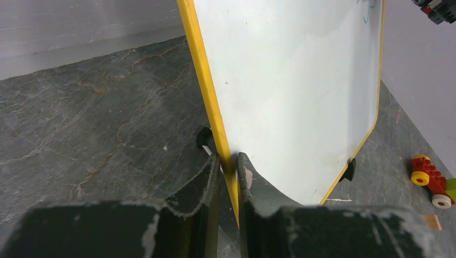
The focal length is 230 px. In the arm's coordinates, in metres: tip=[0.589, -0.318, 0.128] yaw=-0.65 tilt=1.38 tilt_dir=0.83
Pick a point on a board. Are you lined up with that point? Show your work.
Board: at (287, 54)
Going straight down, the gripper lands at: (228, 158)
Offset right in the image ~ 0.033 m
Offset up in the image ~ 0.075 m
Image right, in the arm's axes = (cos(yaw), sin(yaw)) = (cos(-0.65), sin(-0.65)) = (0.796, -0.605)
Image up, in the arm's axes = (-sin(yaw), cos(yaw)) = (0.605, 0.796)
Move = offset right * image right + offset up * image up = 0.033 * (0.796, -0.605) + 0.075 * (0.605, 0.796) = (0.072, 0.040) m
Goal = tip + move = (0.589, -0.318) + (0.072, 0.040) = (0.661, -0.278) m
Distance to move = sqrt(0.072**2 + 0.040**2) = 0.082 m
Lined up (within 0.02 m)? 0.082 >= 0.02, so no
